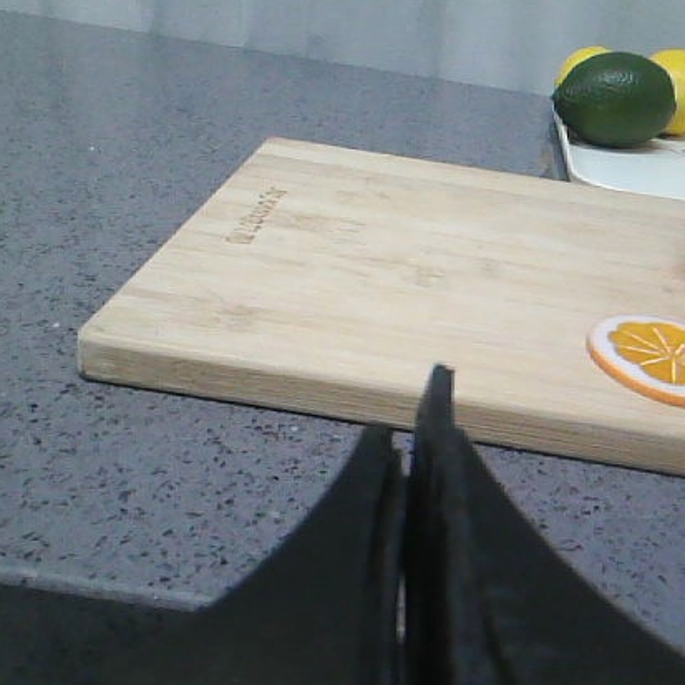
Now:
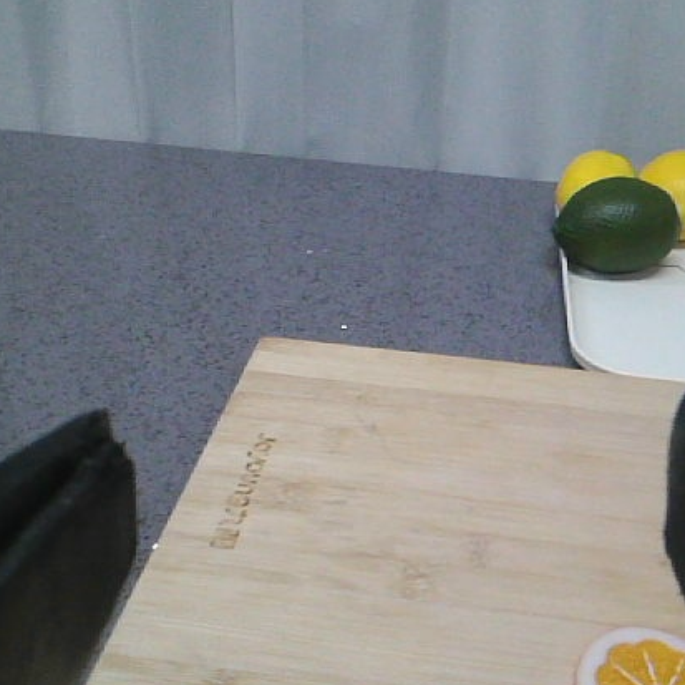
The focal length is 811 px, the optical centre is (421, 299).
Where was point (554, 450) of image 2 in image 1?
[560, 223]
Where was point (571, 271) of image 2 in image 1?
[568, 142]
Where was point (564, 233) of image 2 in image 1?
[564, 98]
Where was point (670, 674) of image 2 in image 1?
[680, 342]
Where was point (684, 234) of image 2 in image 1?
[677, 123]
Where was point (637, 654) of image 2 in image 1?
[647, 329]
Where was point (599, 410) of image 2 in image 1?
[601, 206]
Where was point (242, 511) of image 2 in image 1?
[257, 226]
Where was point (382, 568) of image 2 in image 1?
[396, 268]
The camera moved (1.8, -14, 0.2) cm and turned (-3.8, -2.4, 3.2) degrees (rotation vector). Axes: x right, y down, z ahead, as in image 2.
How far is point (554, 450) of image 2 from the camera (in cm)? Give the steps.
Same point in image 1: (560, 223)
Lens distortion: small
Corrected for the turn = (560, 223) rotated by (3.8, 2.4, -3.2) degrees = (591, 159)
Disparity in y = 159 − 450 = -291 px
Pixels from centre = 159 − 299 = -140 px
Depth = (focal length × move down − pixels from centre × move ahead) ÷ disparity = (811 × (-14) − (-140) × 0.2) ÷ (-291) = (-11354 − (-28)) ÷ (-291) = -11326 ÷ (-291) = 38.9 cm
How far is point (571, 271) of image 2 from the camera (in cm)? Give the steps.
Same point in image 1: (568, 142)
Lens distortion: small
Corrected for the turn = (568, 142) rotated by (3.8, 2.4, -3.2) degrees = (595, 75)
Disparity in y = 75 − 271 = -196 px
Pixels from centre = 75 − 299 = -224 px
Depth = (focal length × move down − pixels from centre × move ahead) ÷ disparity = (811 × (-14) − (-224) × 0.2) ÷ (-196) = (-11354 − (-44.8)) ÷ (-196) = -11309.2 ÷ (-196) = 57.7 cm
